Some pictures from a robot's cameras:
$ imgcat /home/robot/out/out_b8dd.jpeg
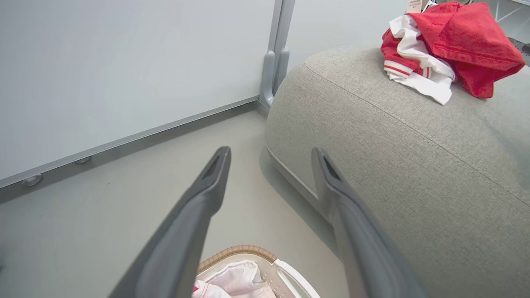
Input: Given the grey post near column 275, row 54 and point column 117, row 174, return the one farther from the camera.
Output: The grey post near column 275, row 54
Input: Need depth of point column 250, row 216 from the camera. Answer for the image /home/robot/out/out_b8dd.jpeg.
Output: About 486 mm
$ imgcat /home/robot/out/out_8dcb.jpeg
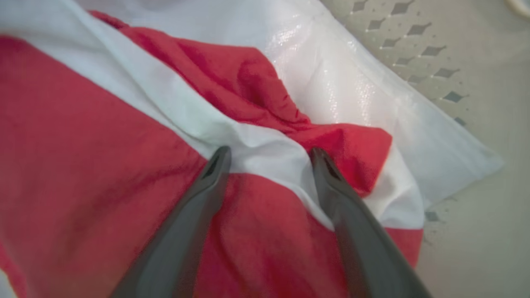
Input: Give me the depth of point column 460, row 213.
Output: About 94 mm
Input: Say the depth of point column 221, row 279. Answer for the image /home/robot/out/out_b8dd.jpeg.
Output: About 285 mm
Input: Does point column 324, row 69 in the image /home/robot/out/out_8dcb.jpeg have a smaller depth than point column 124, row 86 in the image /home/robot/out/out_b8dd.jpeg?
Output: Yes
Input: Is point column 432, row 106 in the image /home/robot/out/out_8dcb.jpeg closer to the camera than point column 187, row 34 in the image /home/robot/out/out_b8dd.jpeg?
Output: Yes
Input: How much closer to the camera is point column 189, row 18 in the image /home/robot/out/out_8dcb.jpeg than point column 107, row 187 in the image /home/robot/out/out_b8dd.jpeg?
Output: 359 mm
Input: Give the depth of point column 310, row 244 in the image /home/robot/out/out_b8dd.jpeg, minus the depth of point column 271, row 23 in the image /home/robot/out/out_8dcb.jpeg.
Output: 346 mm
